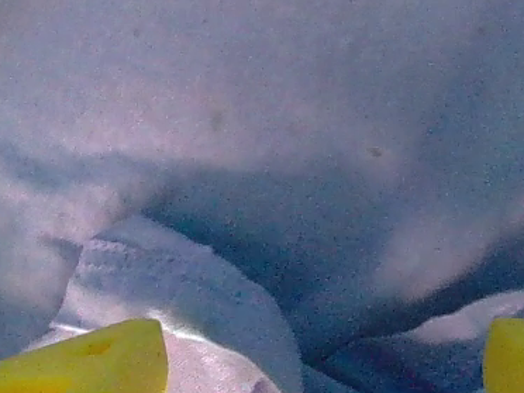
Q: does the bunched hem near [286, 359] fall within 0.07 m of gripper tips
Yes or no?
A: Yes.
